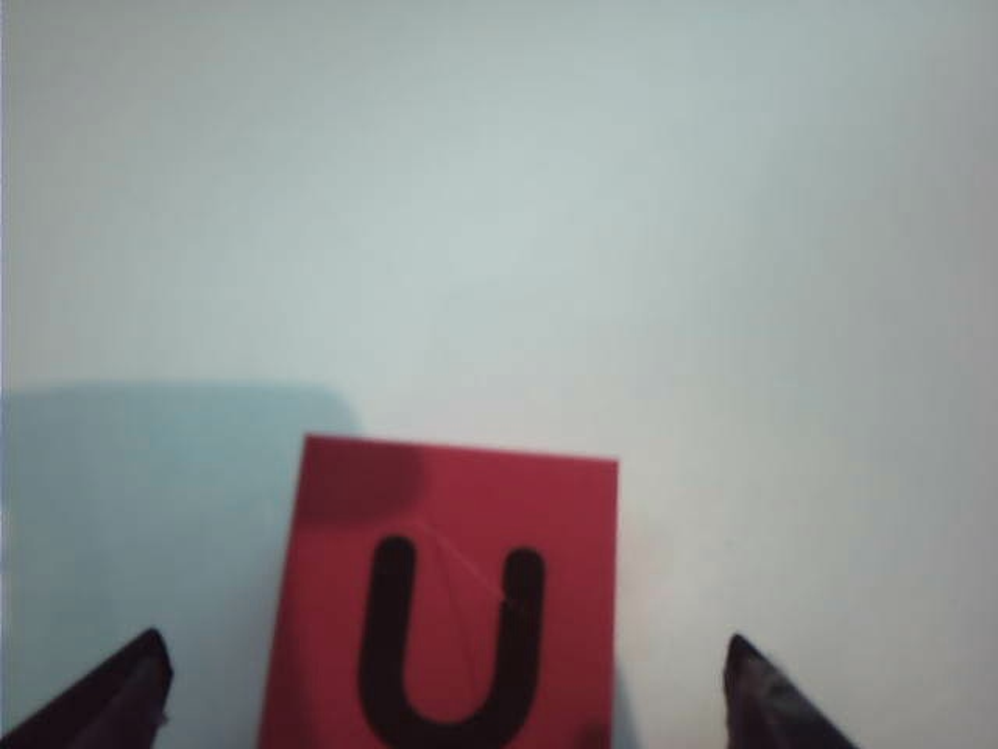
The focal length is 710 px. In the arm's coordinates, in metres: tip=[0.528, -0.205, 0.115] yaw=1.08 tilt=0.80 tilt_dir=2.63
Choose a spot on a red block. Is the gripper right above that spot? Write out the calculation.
Red block: pixel (445, 599)
Where the gripper would land: (447, 654)
Gap right in the picture ≈ -0.001 m
Gap up in the picture ≈ 0.008 m
Picture right, in the arm's axes = (cos(yaw), sin(yaw)) = (cos(1.08), sin(1.08)) = (0.471, 0.882)
Picture up, in the arm's axes = (-sin(yaw), cos(yaw)) = (-0.882, 0.471)
Move = gap right × picture right + gap up × picture up = -0.001 × (0.471, 0.882) + 0.008 × (-0.882, 0.471) = (-0.008, 0.003) m
Target = tip + move = (0.528, -0.205) + (-0.008, 0.003) = (0.520, -0.202) m
Length of the move = √((-0.008)² + 0.003²) = 0.009 m
Lined up (within 0.02 m)? 0.009 < 0.02, so yes
